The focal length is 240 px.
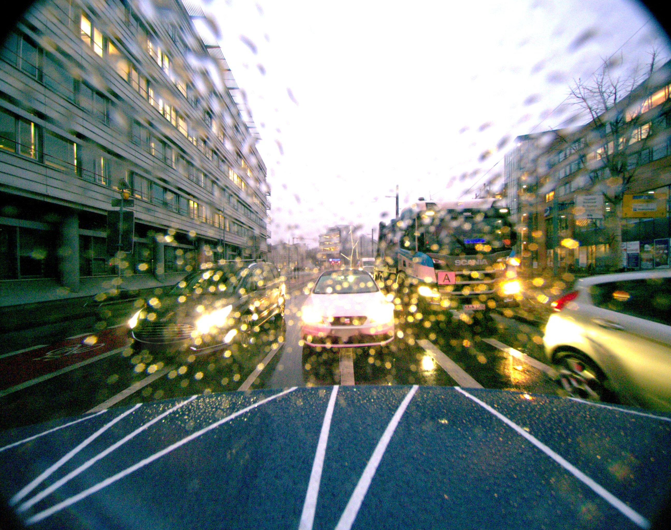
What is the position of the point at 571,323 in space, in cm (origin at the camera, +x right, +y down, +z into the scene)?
(247, 59, 248)

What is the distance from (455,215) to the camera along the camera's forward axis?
5.36 metres

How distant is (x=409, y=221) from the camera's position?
618 centimetres

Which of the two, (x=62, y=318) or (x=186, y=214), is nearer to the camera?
(x=62, y=318)

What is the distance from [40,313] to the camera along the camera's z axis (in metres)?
8.82

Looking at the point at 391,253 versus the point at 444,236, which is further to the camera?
the point at 391,253

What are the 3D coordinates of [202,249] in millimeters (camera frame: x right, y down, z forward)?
(-13008, -1788, 22846)

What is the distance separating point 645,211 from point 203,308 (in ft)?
109

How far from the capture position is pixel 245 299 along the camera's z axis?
4873 mm

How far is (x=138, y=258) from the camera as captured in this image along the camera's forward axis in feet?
53.0

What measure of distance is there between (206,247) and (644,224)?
4120 centimetres

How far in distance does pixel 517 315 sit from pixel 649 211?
27.8 meters

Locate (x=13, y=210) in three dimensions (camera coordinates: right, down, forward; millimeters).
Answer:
(-13068, -2309, 9521)

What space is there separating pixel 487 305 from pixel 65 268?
16.8 meters

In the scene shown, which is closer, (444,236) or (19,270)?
(444,236)

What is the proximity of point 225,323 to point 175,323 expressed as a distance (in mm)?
710

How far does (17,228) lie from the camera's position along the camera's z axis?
31.2ft

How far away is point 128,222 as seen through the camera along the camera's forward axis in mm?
10794

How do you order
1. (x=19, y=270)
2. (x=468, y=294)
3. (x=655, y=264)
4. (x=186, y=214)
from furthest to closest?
(x=655, y=264) > (x=186, y=214) > (x=19, y=270) > (x=468, y=294)

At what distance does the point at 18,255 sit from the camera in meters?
9.61

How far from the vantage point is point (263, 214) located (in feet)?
148

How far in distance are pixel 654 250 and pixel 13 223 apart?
54568mm

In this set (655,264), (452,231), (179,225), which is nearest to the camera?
(452,231)
